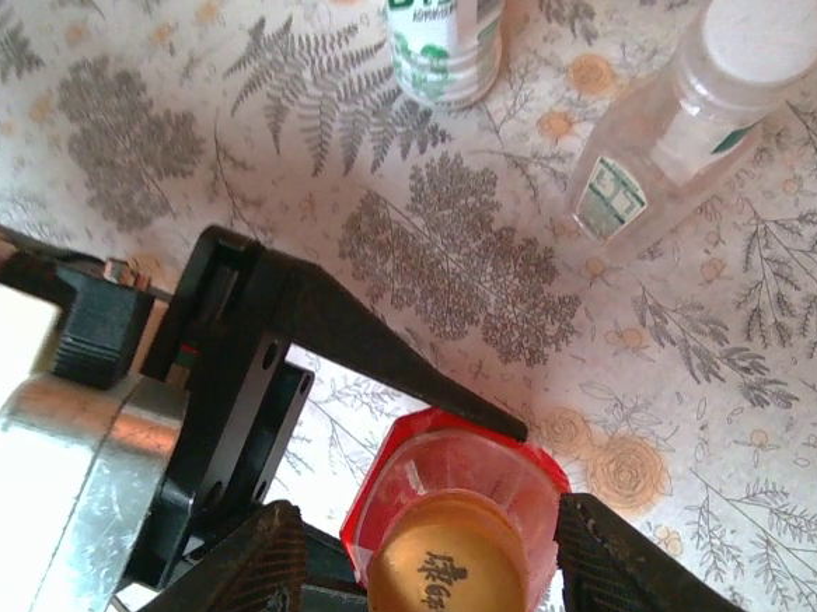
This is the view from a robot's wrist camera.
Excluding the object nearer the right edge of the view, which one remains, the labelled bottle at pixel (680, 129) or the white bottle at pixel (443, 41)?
the white bottle

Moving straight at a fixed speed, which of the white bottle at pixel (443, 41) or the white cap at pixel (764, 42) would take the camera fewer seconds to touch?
the white cap

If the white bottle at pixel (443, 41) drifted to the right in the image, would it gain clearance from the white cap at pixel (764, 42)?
no

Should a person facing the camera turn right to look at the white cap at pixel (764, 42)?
no

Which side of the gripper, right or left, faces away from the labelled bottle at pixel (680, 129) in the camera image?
left

